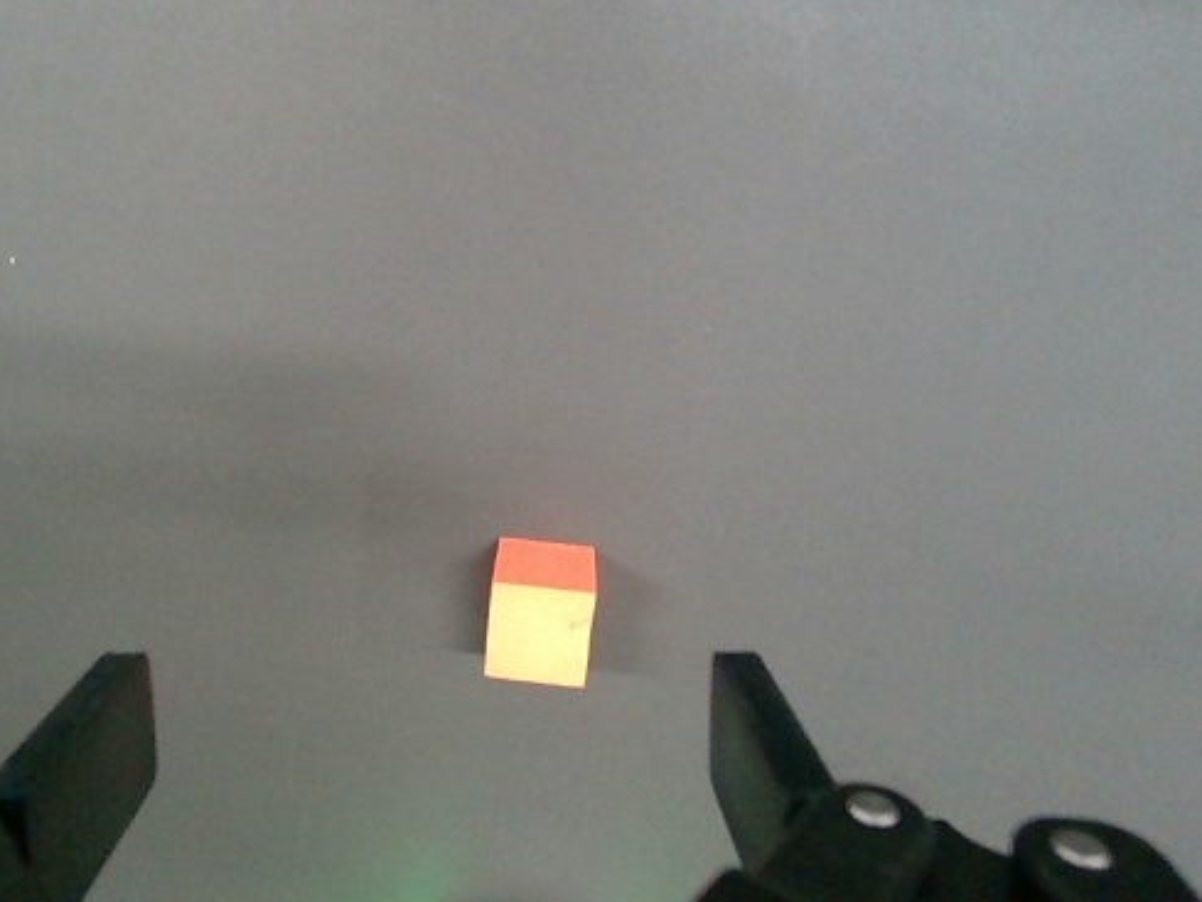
Measure the width of the orange block from the image. A rough figure will do.
It measures about 0.06 meters.
